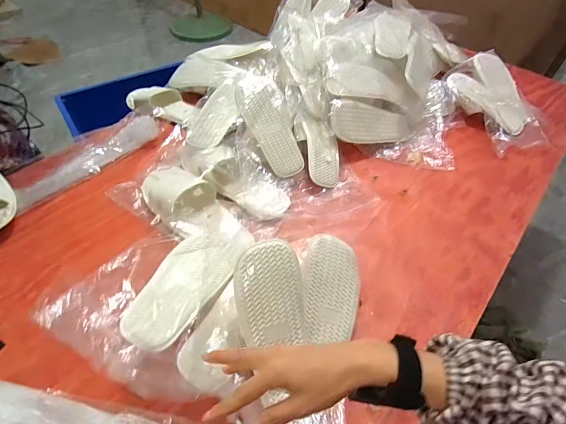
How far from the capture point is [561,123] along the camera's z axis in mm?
946

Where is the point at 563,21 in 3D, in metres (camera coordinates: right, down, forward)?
(1.150, -0.780, 1.410)

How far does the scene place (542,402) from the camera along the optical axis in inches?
10.53

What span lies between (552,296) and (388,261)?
2.973 feet

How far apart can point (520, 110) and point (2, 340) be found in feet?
4.120

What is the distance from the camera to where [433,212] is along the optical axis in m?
0.729

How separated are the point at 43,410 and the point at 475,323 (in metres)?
0.646

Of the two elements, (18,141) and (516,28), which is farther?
(516,28)

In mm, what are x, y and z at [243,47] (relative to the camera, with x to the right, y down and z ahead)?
(-110, -455, 950)

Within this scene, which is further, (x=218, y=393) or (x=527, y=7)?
(x=527, y=7)

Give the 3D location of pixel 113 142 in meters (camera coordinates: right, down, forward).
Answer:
(-0.386, -0.160, 0.786)

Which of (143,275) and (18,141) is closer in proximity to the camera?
(143,275)

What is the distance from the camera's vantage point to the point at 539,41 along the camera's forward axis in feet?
4.832

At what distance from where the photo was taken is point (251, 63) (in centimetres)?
93.9

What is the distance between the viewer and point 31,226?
0.663 m

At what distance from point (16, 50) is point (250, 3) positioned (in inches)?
55.01

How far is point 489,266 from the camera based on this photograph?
64.1cm

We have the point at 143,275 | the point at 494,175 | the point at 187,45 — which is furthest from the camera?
the point at 187,45

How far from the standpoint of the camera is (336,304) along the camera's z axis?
0.537 meters

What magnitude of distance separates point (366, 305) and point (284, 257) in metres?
0.198

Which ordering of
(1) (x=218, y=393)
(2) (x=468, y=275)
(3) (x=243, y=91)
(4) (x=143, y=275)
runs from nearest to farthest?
(1) (x=218, y=393), (4) (x=143, y=275), (2) (x=468, y=275), (3) (x=243, y=91)

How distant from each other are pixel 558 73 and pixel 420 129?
48.58 inches

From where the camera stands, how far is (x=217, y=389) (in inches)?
17.25
